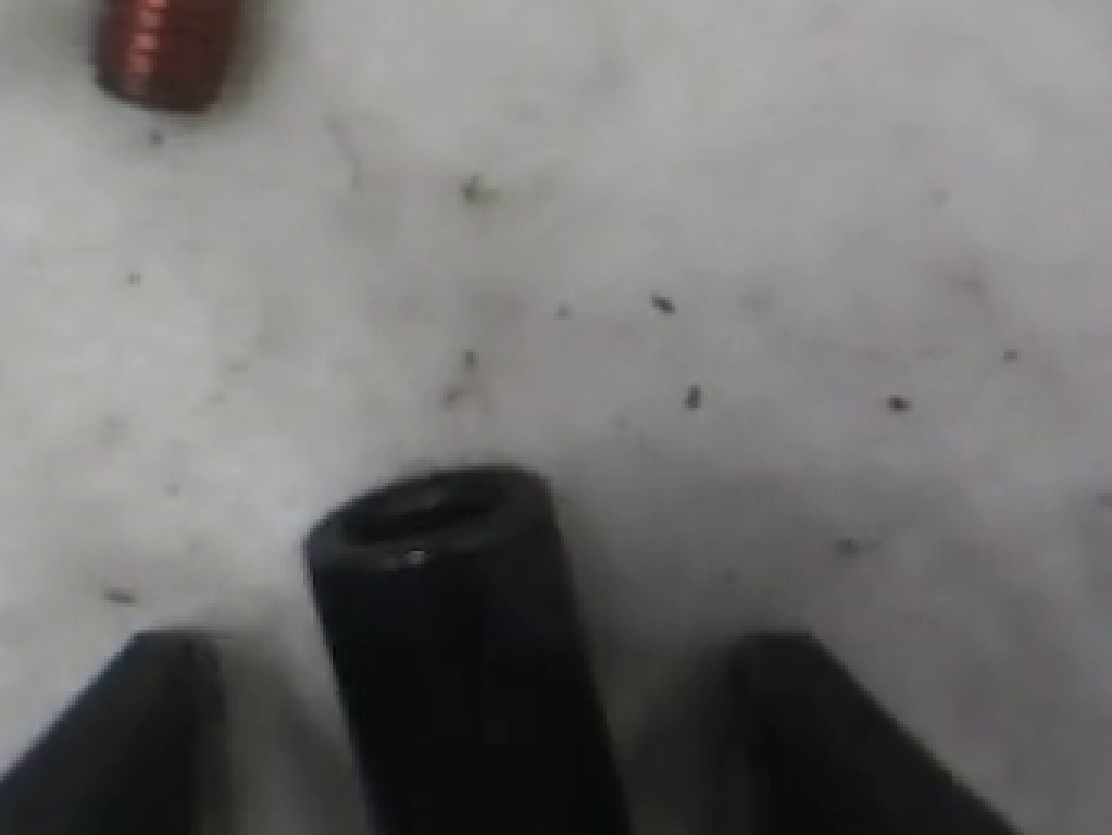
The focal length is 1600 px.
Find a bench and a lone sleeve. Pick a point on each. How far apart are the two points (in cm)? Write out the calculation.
Bench: pixel (1071, 83), depth ≈ 11.6 cm
Lone sleeve: pixel (474, 742), depth ≈ 10.9 cm
Offset across the image ≈ 6.3 cm
Depth offset = 11.6 - 10.9 = 0.7 cm
Distance = √(offset across the image² + depth offset²) = √(6.3² + 0.7²) = 6.3 cm
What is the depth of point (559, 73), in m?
0.115
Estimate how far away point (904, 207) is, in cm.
11.7
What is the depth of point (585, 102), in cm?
11.5
